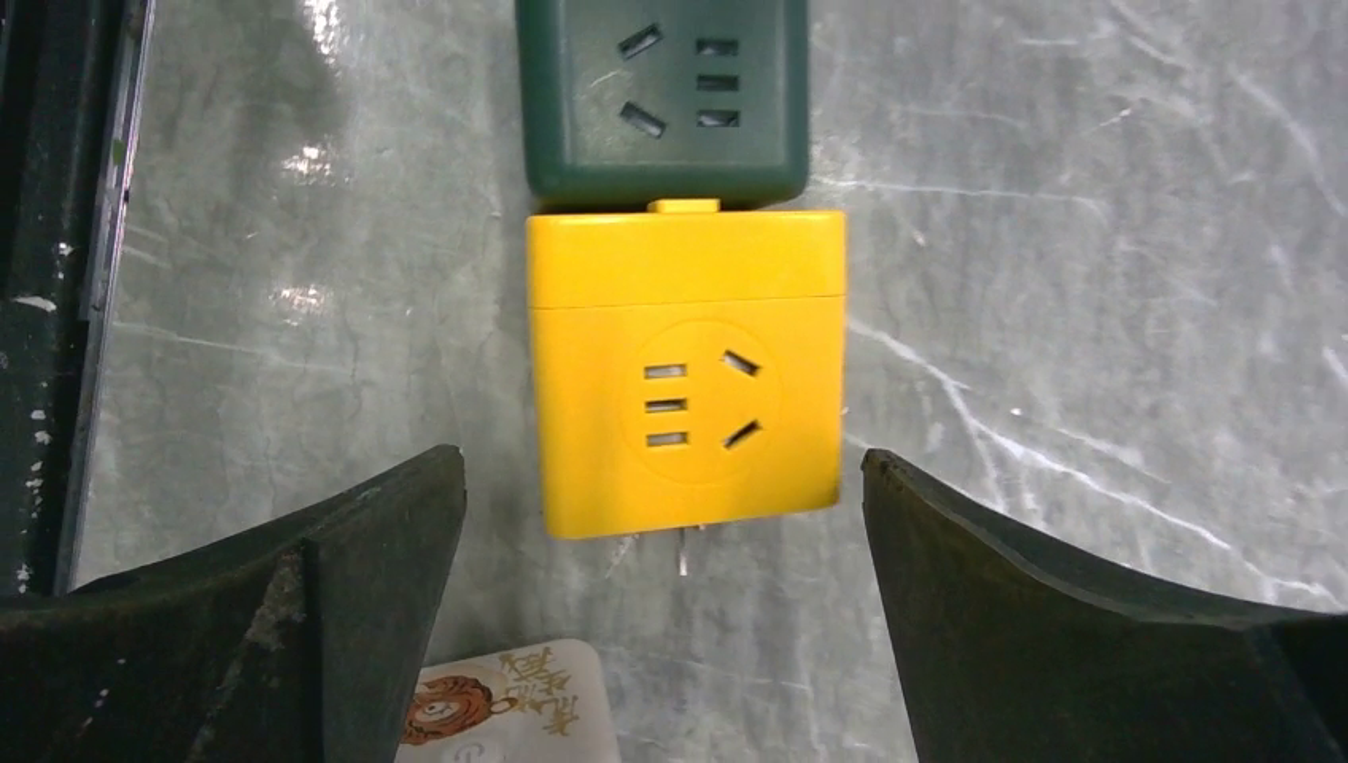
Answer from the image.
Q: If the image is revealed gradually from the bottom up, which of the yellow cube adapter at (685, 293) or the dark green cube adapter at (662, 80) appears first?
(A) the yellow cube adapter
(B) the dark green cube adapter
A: (A)
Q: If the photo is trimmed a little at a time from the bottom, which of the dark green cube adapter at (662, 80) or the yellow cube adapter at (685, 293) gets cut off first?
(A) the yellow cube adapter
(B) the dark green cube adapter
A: (A)
